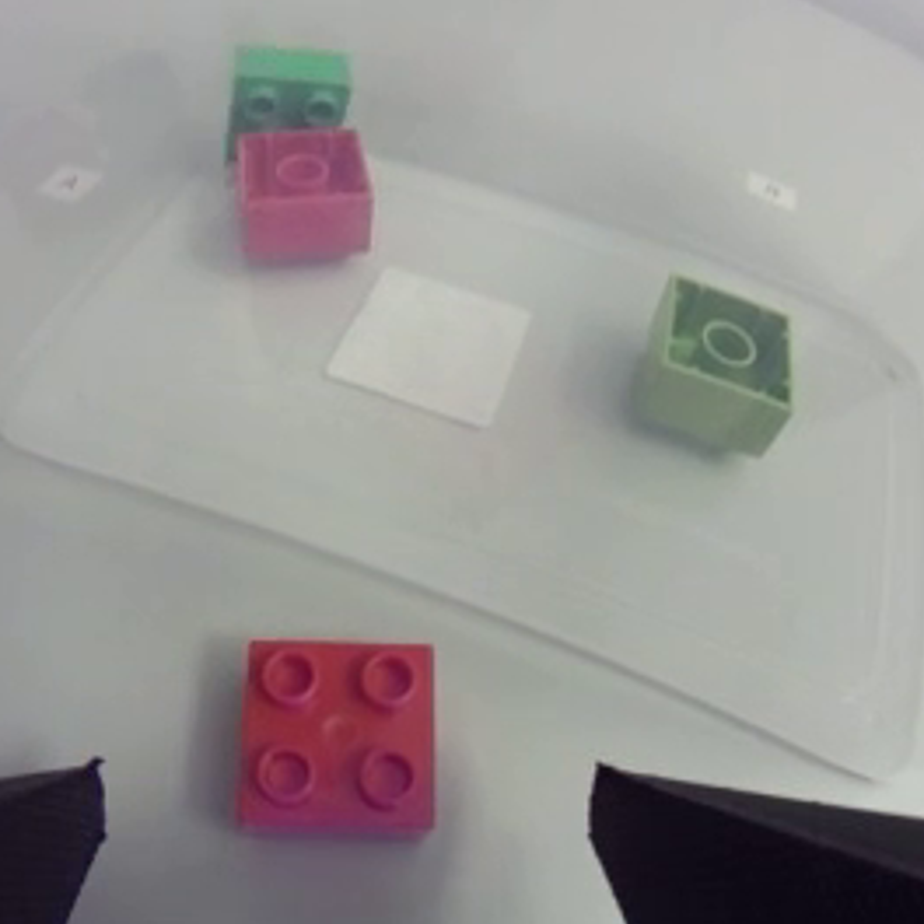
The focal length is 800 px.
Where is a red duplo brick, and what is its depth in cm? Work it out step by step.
Location: (337, 698)
Opposite edges: (243, 736), (432, 736)
Apparent size = 432 - 243 = 189 px
Physical size ~ 3.1 cm
Depth = focal length * physical size / apparent size = 800 * 3.1 / 189 = 13.1 cm
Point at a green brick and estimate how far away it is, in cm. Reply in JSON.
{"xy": [719, 355], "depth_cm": 16.1}
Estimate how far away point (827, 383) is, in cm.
18.9
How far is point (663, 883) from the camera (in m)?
0.093
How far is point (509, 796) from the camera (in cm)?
14.4
